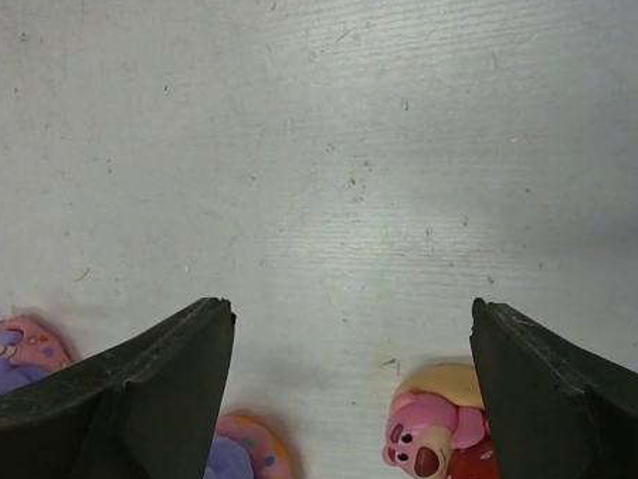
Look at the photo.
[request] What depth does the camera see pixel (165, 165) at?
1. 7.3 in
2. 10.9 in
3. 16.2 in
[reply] 2
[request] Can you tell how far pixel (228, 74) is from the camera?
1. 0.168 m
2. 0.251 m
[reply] 2
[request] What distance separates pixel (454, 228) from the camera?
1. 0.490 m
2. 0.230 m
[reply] 2
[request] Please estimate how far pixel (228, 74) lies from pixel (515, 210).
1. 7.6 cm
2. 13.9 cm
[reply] 2
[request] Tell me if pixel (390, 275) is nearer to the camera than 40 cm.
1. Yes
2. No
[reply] 1
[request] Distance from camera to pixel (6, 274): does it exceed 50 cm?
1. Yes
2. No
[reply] 2
